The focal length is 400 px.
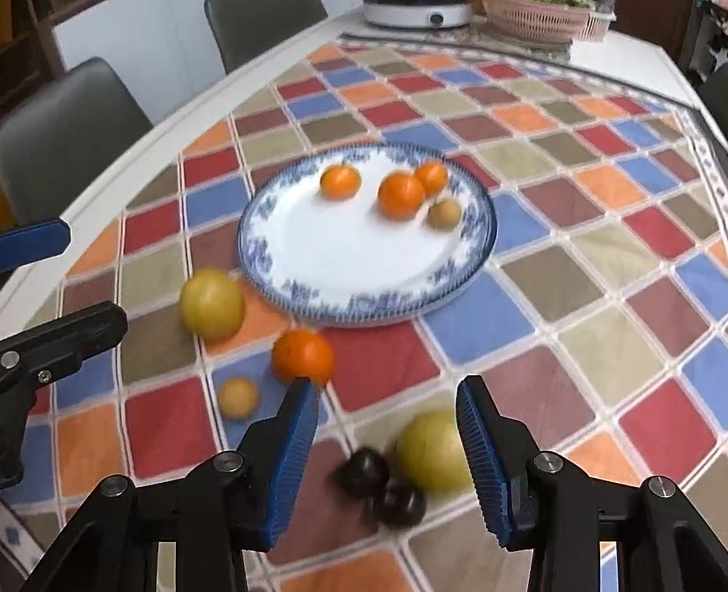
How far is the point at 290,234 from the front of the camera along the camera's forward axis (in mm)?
335

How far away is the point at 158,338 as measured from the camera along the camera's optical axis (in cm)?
28.5

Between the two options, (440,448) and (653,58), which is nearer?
(440,448)

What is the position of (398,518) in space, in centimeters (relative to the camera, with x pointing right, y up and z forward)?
(1.6, -11.4, 18.2)

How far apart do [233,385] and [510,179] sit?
30.9cm

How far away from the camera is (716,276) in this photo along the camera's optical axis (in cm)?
27.0

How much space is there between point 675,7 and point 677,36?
0.586 ft

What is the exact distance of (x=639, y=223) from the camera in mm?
317

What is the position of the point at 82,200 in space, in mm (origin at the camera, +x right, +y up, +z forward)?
(-375, 121, 423)

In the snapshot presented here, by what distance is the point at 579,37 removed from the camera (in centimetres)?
68.3

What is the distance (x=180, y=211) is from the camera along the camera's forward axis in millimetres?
379

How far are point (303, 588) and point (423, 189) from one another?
29.7 cm

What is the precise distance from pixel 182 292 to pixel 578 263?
304 millimetres

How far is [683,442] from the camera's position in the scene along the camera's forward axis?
19.4cm

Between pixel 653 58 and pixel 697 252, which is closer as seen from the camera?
pixel 697 252

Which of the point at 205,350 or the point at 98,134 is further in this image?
the point at 98,134

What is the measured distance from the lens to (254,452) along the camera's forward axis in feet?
0.288

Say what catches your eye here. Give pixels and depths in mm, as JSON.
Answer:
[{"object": "dark fruits", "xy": [362, 472], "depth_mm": 196}]
